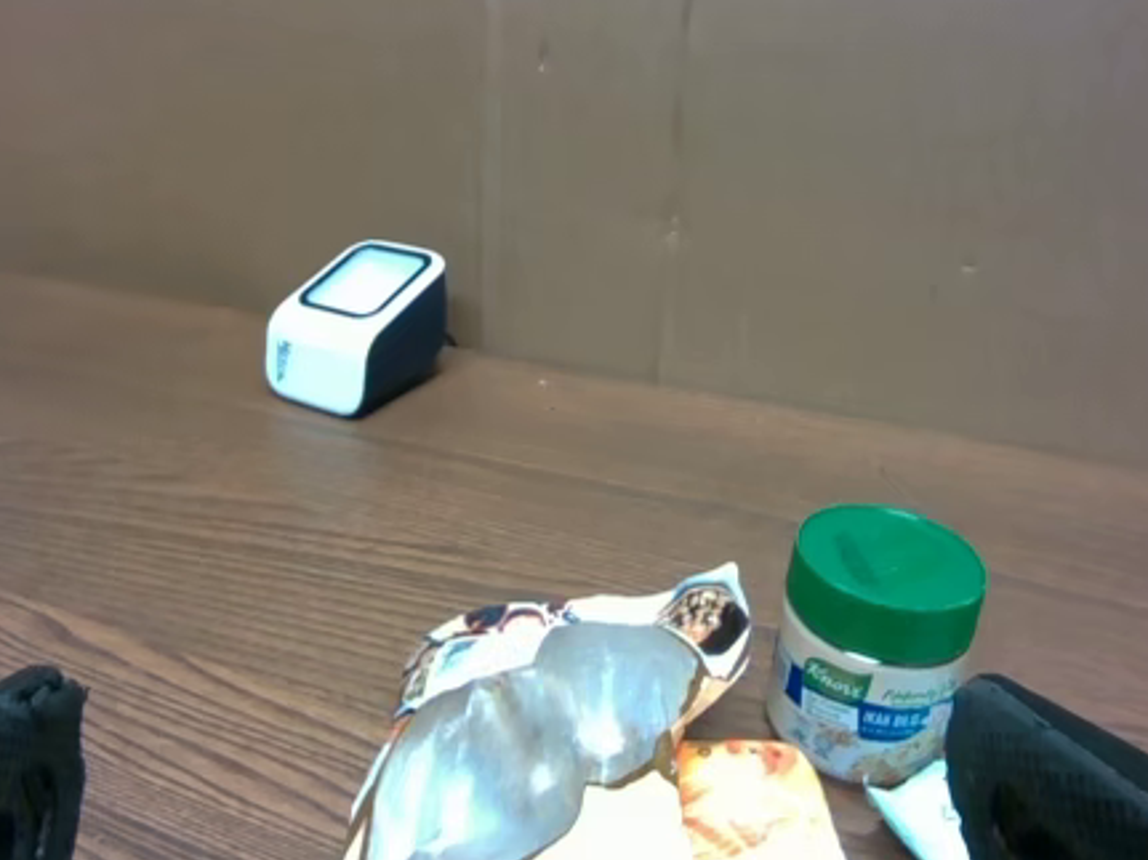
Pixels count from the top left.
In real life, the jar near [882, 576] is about ten centimetres long.
